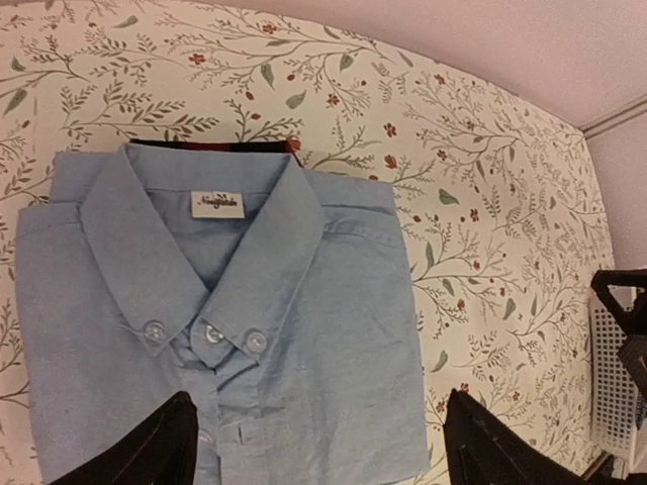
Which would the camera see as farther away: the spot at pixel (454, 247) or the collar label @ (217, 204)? spot at pixel (454, 247)
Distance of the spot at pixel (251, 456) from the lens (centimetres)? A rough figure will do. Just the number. 17
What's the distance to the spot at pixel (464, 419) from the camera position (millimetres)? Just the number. 78
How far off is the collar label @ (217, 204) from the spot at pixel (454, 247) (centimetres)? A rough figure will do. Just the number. 26
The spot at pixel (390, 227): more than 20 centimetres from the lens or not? Yes
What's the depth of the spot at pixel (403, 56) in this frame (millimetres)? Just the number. 400
